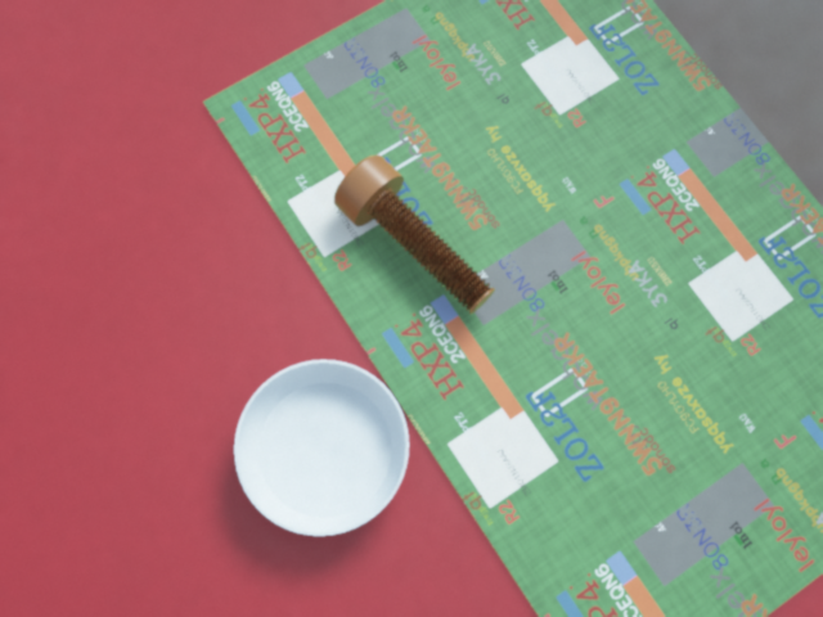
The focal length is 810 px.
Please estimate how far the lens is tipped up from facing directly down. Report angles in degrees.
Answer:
Approximately 15°.
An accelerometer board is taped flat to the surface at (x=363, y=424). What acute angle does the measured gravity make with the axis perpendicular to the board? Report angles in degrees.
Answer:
Approximately 0°.
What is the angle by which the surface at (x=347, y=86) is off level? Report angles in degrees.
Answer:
Approximately 0°.
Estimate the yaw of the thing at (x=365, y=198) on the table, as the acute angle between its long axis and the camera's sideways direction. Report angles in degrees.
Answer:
Approximately 45°.
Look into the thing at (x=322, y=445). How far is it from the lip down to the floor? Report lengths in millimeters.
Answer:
Approximately 21 mm.
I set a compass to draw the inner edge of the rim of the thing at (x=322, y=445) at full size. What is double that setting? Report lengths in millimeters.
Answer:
Approximately 86 mm.
